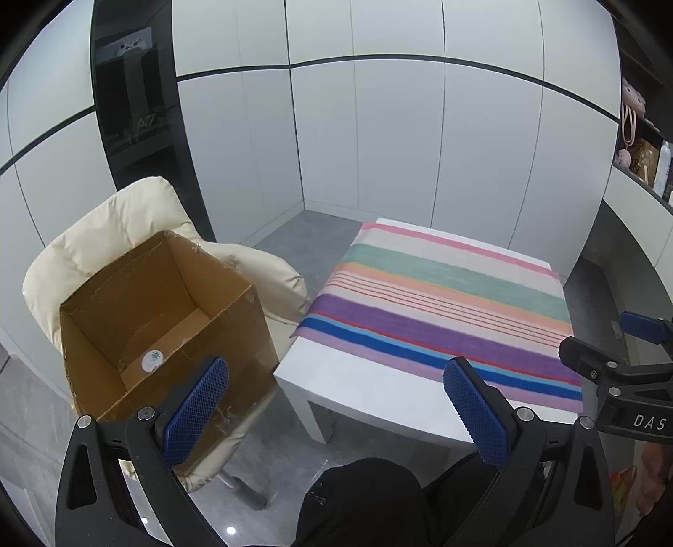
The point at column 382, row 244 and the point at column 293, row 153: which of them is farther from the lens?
the point at column 293, row 153

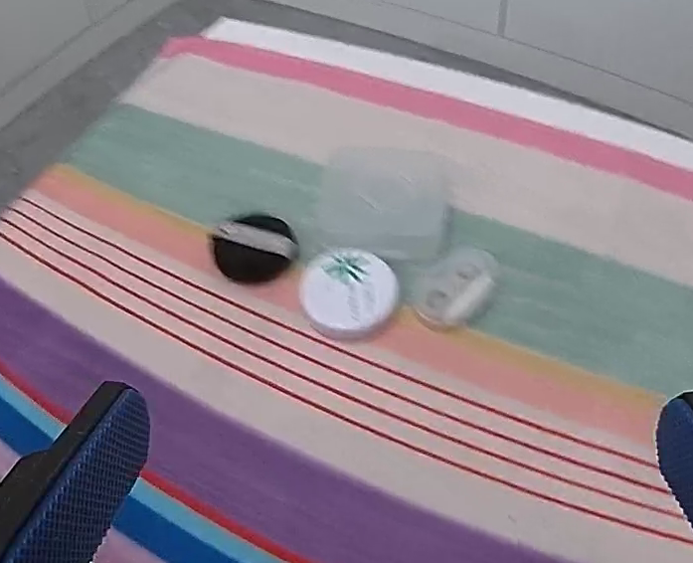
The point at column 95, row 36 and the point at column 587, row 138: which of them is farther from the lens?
the point at column 95, row 36

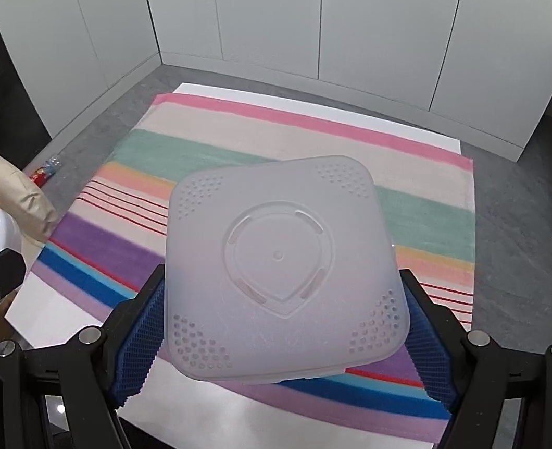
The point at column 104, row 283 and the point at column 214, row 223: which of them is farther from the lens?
the point at column 104, row 283

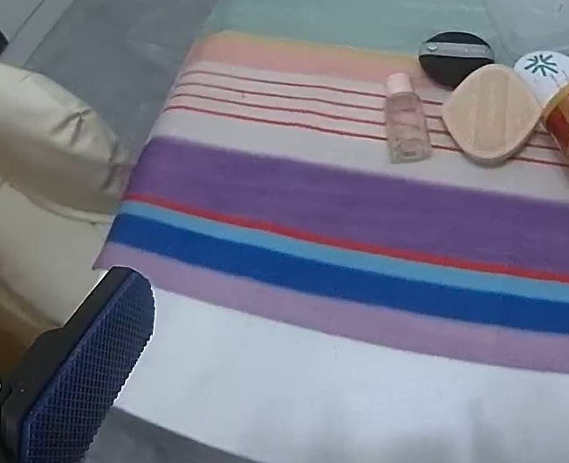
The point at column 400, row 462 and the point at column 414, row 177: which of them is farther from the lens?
the point at column 414, row 177

